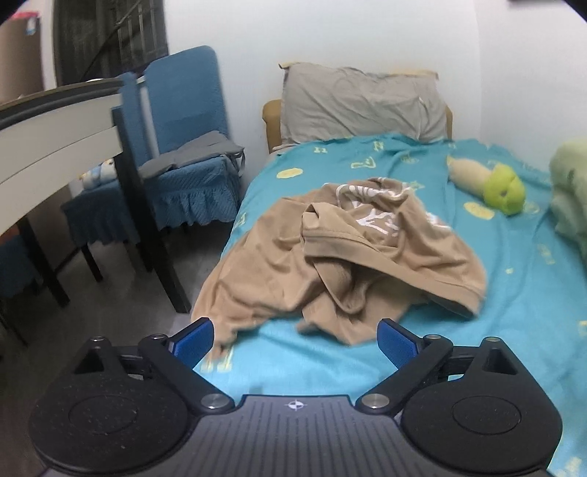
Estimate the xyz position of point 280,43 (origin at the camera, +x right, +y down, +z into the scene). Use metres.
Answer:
(-0.061, -0.919, 0.924)

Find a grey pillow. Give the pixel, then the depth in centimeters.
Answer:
(364,103), 88.1 centimeters

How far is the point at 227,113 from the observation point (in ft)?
3.74

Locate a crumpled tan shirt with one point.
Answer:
[342,253]

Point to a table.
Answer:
[55, 143]

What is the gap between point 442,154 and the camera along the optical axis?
0.82 metres

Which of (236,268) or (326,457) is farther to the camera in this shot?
(236,268)

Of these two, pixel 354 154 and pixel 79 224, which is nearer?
pixel 354 154

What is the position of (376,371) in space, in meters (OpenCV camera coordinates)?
(0.082, 0.114, 0.245)

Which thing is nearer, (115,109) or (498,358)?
(498,358)

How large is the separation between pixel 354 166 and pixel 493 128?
931 mm

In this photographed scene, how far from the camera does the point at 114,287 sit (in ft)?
3.46

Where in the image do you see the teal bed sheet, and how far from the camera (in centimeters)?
(513, 293), 30.3 centimeters

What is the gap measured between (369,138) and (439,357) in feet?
3.18

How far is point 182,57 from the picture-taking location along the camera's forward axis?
3.056 feet

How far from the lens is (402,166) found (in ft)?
2.34

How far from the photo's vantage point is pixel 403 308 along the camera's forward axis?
286 mm

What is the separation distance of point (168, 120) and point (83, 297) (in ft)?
3.08

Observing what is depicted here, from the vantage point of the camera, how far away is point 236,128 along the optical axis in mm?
1180

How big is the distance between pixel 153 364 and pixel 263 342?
0.23m

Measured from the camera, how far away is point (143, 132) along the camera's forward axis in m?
1.11
